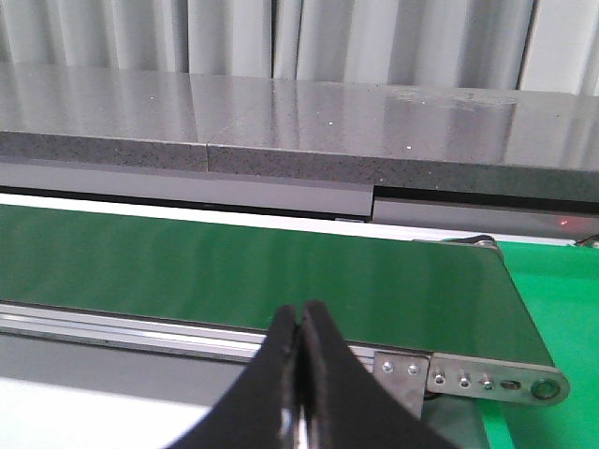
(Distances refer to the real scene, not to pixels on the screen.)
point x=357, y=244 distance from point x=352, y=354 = 33.0cm
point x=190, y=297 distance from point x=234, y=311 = 3.7cm
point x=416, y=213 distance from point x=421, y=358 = 35.0cm
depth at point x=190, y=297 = 33.4cm
